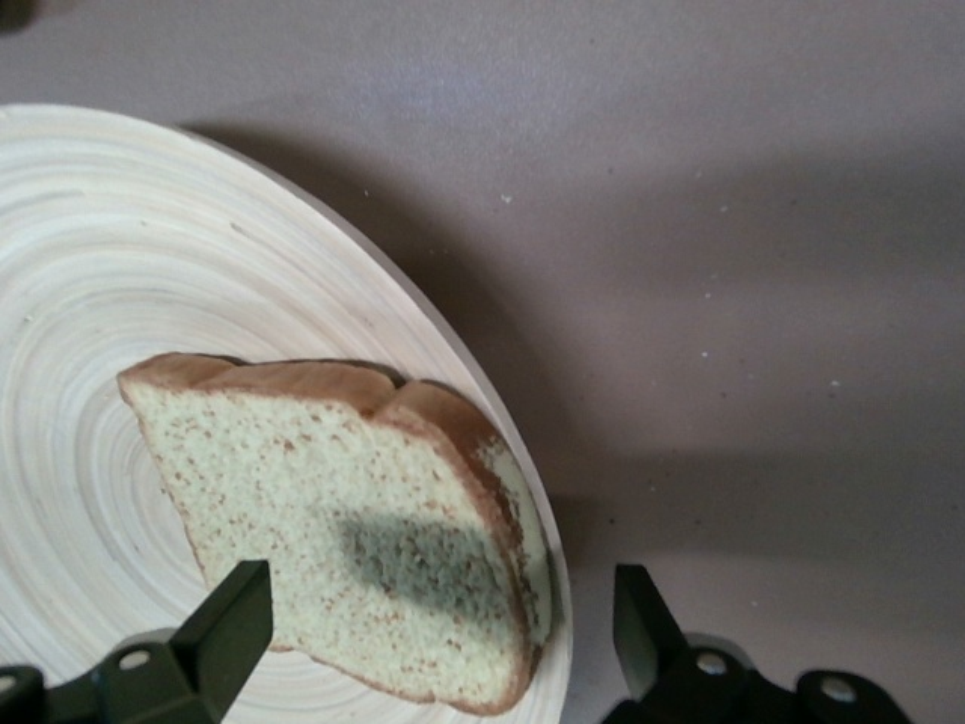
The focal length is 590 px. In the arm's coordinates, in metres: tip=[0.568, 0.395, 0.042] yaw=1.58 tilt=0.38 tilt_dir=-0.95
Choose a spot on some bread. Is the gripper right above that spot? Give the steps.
Bread: at (380, 493)
Where the gripper would land: (448, 576)
Gap right in the picture ≈ -0.014 m
Gap up in the picture ≈ 0.030 m
Picture right, in the arm's axes = (cos(yaw), sin(yaw)) = (cos(1.58), sin(1.58)) = (-0.009, 1.000)
Picture up, in the arm's axes = (-sin(yaw), cos(yaw)) = (-1.000, -0.009)
Move = gap right · picture right + gap up · picture up = -0.014 · (-0.009, 1.000) + 0.030 · (-1.000, -0.009) = (-0.030, -0.014) m
New position = tip + move = (0.568, 0.395) + (-0.030, -0.014) = (0.538, 0.381) m
Length of the move = √((-0.030)² + (-0.014)²) = 0.033 m
Lined up (within 0.02 m)? 0.033 ≥ 0.02, so no
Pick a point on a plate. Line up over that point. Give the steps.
Plate: at (148, 242)
Where the gripper would land: (448, 576)
Gap right in the picture ≈ -0.100 m
Gap up in the picture ≈ 0.089 m
Picture right, in the arm's axes = (cos(yaw), sin(yaw)) = (cos(1.58), sin(1.58)) = (-0.009, 1.000)
Picture up, in the arm's axes = (-sin(yaw), cos(yaw)) = (-1.000, -0.009)
Move = gap right · picture right + gap up · picture up = -0.100 · (-0.009, 1.000) + 0.089 · (-1.000, -0.009) = (-0.088, -0.101) m
New position = tip + move = (0.568, 0.395) + (-0.088, -0.101) = (0.480, 0.294) m
Length of the move = √((-0.088)² + (-0.101)²) = 0.134 m
Lined up before moving (within 0.02 m)? 0.134 ≥ 0.02, so no
